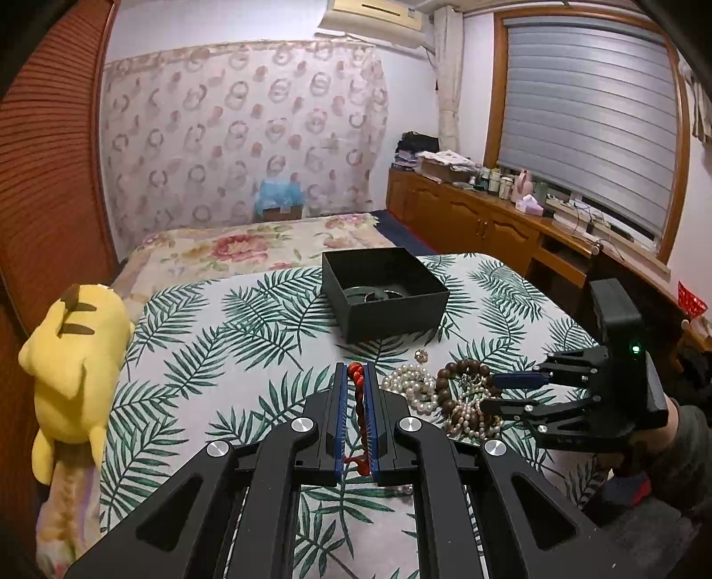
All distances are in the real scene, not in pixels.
[request] Please determine how far apart the point at [161, 123] and the point at [493, 225] are.
[reply] About 92.9 inches
[request] Out of the point at [462, 387] and the point at [493, 225], which one is the farther away?
[reply] The point at [493, 225]
[request] Find which of the point at [146, 195] and the point at [534, 353] lies farther from the camera.
[reply] The point at [146, 195]
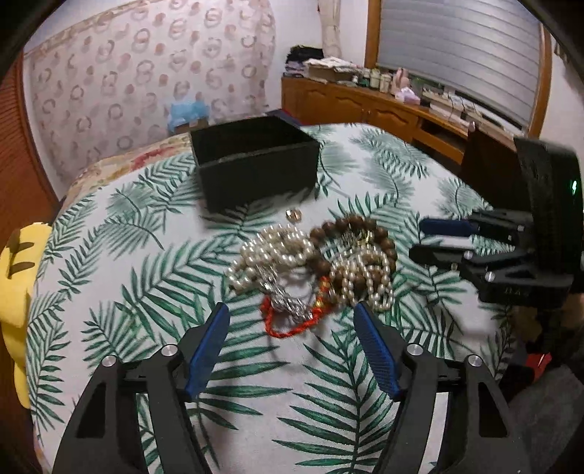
[request] Please determine how far apart the point at [123, 146] and the point at [406, 278] are.
[reply] About 87.5 inches
[request] Out of the point at [451, 267] and the point at [308, 80], which one is the farther away?
[reply] The point at [308, 80]
[request] Find which of the point at [454, 103] and the point at [215, 256] lies farther from the camera.
[reply] The point at [454, 103]
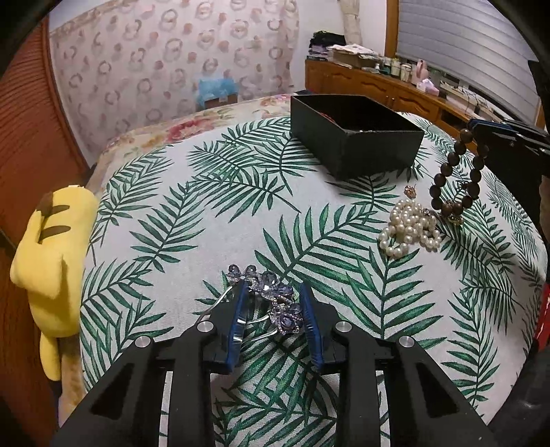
[request] Please determine how far apart the point at [266, 98] and the point at [194, 349] are.
[reply] About 59.7 inches
[request] Out of the point at [303, 375] and the point at [266, 98], which one is the farther away?
[reply] The point at [266, 98]
[request] Find which of the point at [310, 100] and the point at [408, 148] lies farther from the camera.
[reply] The point at [310, 100]
